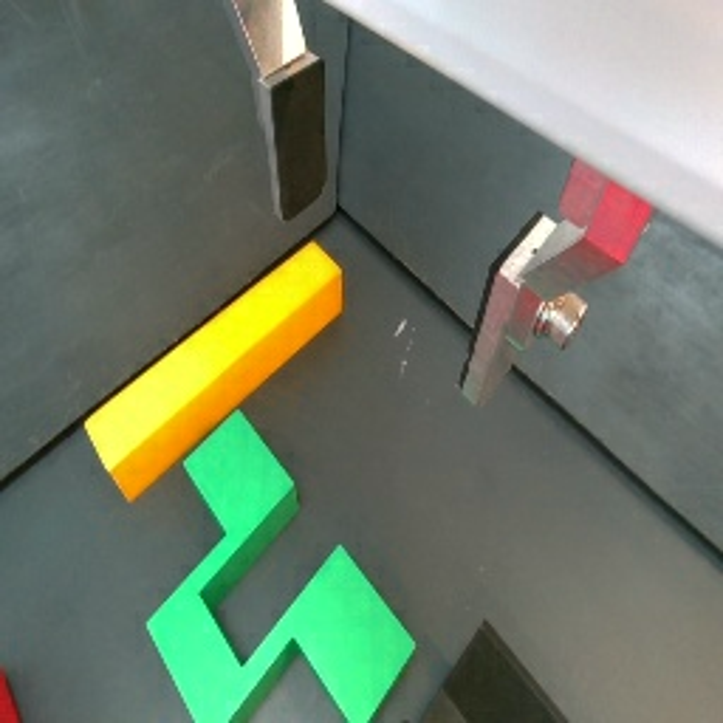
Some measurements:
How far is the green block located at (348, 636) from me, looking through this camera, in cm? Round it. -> 24 cm
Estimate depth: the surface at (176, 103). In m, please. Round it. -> 0.31 m
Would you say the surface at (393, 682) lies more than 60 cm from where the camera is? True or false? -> false
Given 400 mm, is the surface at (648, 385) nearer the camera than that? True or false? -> true
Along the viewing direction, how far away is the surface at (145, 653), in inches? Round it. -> 10 in
